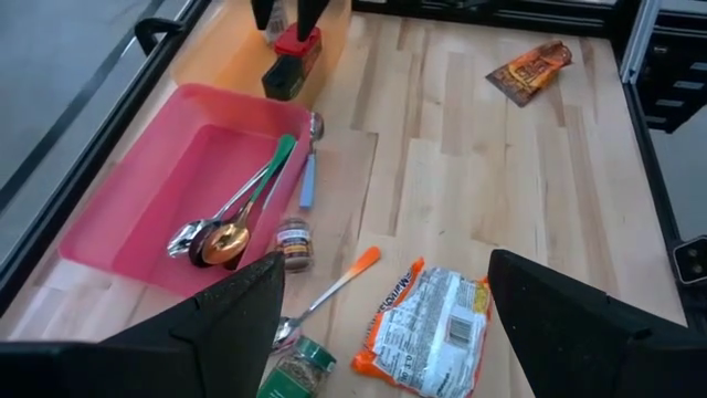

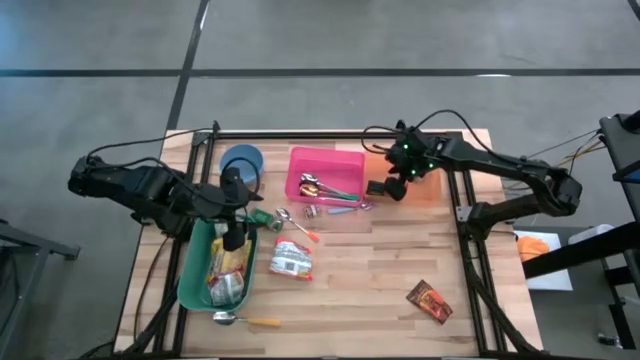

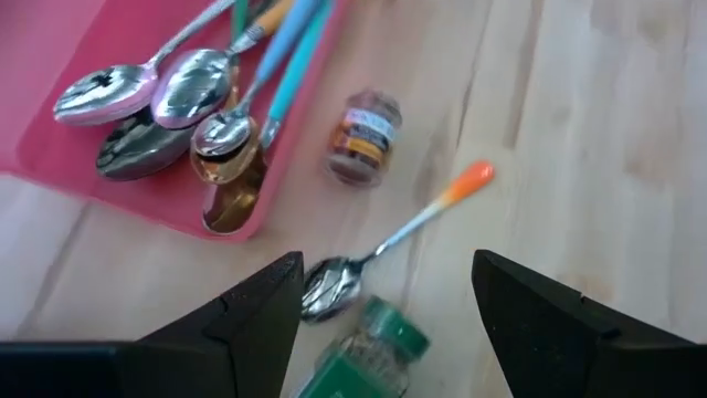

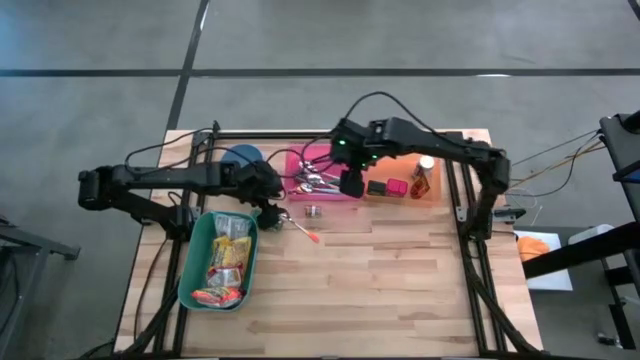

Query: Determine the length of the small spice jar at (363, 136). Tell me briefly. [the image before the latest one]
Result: About 0.062 m.
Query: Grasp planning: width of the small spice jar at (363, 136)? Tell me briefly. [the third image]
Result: 0.036 m or so.
